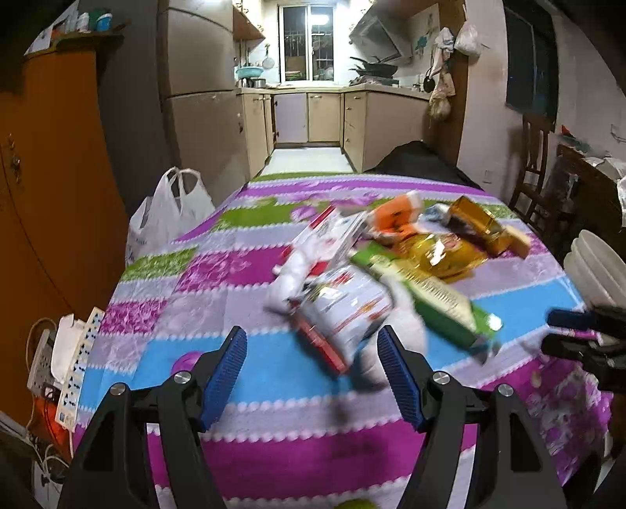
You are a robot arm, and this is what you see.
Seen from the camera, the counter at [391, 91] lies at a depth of 1211 millimetres.
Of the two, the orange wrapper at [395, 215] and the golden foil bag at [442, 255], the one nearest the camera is the golden foil bag.
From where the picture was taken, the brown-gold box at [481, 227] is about 274 millimetres away.
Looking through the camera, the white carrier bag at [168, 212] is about 523 millimetres away.
